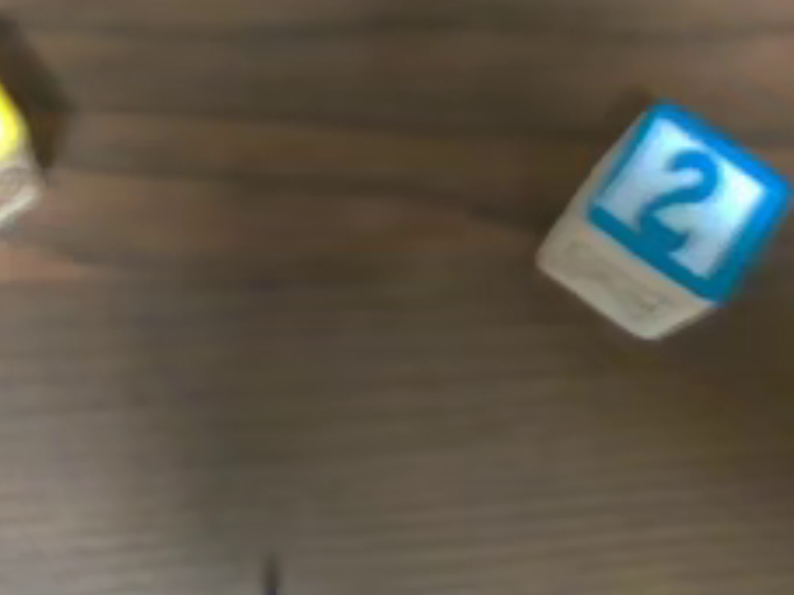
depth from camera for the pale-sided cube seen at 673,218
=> Roughly 20.7 centimeters from the viewpoint.
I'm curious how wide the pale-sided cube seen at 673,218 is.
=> My estimate is 3.2 centimeters.
